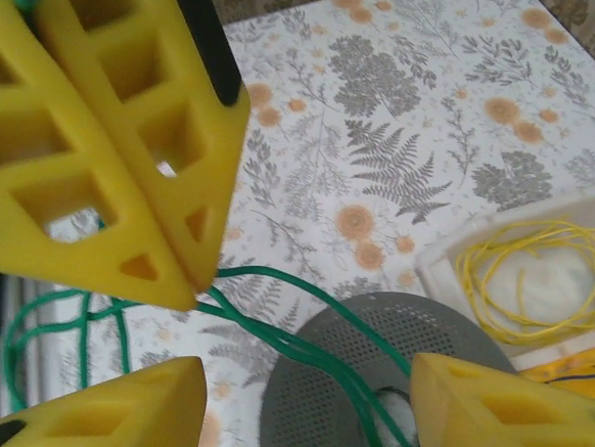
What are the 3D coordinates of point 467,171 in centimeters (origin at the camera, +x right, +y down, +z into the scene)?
(19.3, -5.9, 44.8)

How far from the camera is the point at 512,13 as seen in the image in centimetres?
55.3

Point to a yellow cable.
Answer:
[546,273]

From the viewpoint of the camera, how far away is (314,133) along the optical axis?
1.583 ft

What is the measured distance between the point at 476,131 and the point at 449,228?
0.450 ft

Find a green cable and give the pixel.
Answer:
[279, 332]

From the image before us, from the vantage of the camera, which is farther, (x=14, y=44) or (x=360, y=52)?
(x=360, y=52)

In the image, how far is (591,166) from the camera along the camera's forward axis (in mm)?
442

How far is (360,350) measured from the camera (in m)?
0.308

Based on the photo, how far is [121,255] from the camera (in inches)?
2.51

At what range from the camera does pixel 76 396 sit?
72 millimetres

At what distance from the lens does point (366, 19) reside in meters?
0.564

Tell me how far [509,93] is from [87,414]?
1.823ft

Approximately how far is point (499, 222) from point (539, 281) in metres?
0.102

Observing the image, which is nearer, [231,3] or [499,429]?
[499,429]

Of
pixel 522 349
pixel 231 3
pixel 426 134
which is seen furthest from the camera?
pixel 231 3

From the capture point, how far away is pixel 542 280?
38.8 centimetres

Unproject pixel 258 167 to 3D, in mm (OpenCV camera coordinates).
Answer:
(-46, -66, 467)

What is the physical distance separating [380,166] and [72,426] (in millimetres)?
425
